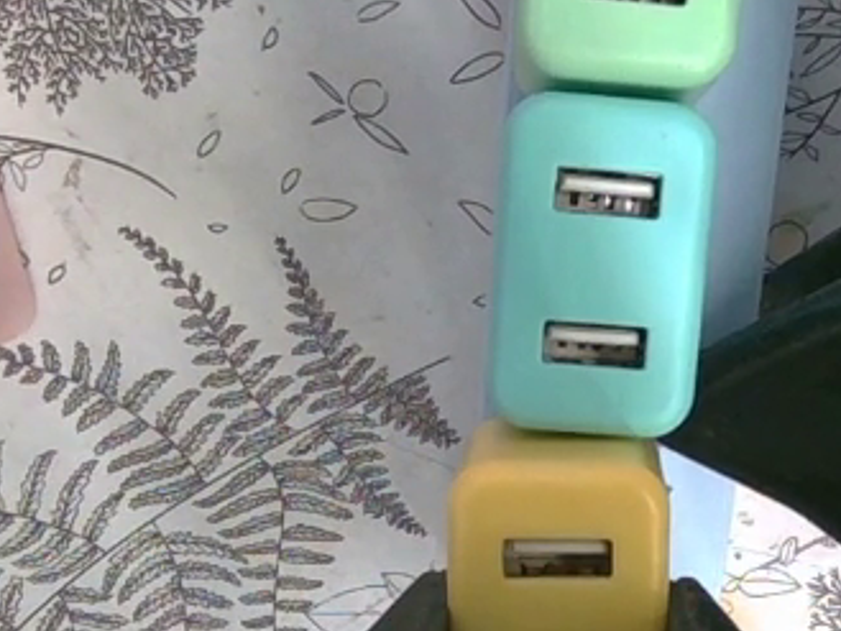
Reading the photo as a north-up map, which of the yellow plug seen at (555, 522) or the teal plug seen at (609, 177) would you reach first when walking in from its southern edge?
the yellow plug

If an object sitting exactly at the photo's centre swapped places with the yellow plug seen at (555, 522), which way would that object move, right or left?
right

If this photo were printed as a transparency, would the teal plug seen at (609, 177) appear on the left or right when viewed face-up?
right

